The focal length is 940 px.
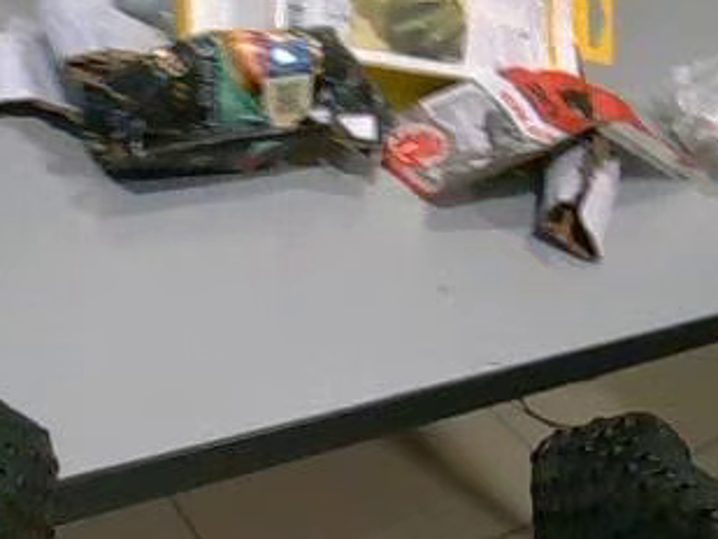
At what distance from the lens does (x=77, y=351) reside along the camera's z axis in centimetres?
24.3

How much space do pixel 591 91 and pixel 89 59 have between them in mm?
207

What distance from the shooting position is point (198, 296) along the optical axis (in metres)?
0.28

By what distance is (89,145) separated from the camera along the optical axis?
333mm

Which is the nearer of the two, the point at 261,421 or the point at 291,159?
the point at 261,421

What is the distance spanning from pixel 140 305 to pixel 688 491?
0.670 feet

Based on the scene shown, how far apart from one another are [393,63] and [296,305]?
0.484 feet

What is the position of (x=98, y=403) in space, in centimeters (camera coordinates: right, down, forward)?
(-6.5, 3.3, 22.9)

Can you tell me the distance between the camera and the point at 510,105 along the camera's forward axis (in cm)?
40.5

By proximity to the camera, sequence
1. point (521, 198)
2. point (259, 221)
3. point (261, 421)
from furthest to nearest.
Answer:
point (521, 198) → point (259, 221) → point (261, 421)

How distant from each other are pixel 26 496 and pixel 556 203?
29.6 cm

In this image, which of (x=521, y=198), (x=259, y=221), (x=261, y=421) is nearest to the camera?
(x=261, y=421)

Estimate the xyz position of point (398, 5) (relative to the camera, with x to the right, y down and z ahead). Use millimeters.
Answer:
(14, -105, 402)

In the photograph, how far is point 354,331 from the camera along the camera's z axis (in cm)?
28.5

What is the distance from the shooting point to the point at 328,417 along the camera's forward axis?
25.2 cm

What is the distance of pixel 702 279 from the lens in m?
0.37

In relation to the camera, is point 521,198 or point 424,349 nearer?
point 424,349

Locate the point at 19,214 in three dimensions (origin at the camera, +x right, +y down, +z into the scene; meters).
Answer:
(-0.105, -0.017, 0.288)

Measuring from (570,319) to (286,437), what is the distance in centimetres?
12.1

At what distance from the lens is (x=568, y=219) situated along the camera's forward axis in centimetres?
36.8

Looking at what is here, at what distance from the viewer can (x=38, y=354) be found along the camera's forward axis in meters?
0.24

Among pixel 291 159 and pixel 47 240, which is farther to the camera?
pixel 291 159

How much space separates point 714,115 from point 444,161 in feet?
0.50
